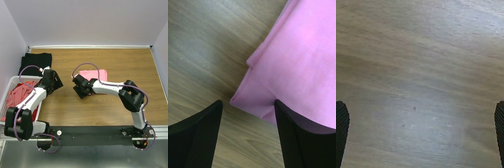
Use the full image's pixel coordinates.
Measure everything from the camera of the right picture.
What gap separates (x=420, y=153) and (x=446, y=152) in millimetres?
18

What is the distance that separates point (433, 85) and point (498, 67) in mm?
46

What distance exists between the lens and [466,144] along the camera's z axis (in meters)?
0.234

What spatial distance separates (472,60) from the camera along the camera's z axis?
0.219 m

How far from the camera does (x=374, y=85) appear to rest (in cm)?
20.7

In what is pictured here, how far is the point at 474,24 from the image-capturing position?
8.38 inches

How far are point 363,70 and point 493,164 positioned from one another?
0.116 m

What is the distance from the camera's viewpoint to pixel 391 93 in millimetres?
211

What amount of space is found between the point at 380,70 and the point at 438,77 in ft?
0.122

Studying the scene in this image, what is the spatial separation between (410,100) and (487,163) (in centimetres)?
7.6

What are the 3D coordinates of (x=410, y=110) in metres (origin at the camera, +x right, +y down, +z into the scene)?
(-0.006, 0.017, 0.216)

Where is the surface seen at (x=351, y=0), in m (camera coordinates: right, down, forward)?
(-0.039, -0.047, 0.191)

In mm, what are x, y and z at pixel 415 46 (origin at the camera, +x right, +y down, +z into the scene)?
(-2, -23, 207)

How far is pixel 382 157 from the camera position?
220 mm

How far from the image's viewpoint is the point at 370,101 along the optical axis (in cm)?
20.9

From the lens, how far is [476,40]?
0.709 ft

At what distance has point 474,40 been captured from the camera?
8.49 inches

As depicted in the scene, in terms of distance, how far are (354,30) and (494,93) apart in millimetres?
102
